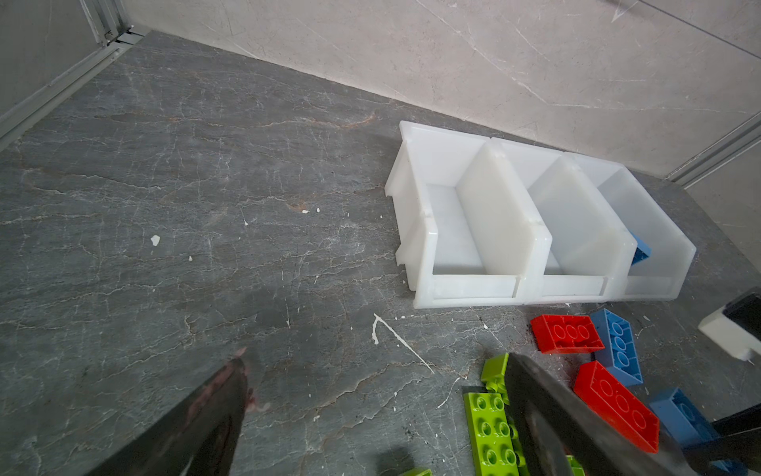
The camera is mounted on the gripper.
Question: Is the target, the green brick @ (495, 460), left or right of where the fingers are?
1: right 2: left
Answer: 1

Question: tool tip to the blue rectangular plastic brick @ (616, 357), distance please
1: 46.9 centimeters 2: 20.7 centimeters 3: 31.2 centimeters
Answer: 3

Question: In this picture, how far from the camera is the green brick @ (495, 460)?
1: 9.4 centimeters 2: 41.5 centimeters 3: 19.7 centimeters
Answer: 3

Question: In the wrist-mounted camera's picture, how far above or below the tool's aim does the green brick @ (495, 460) appear?
1: up: 14.6 centimeters 2: down: 14.6 centimeters
Answer: 2

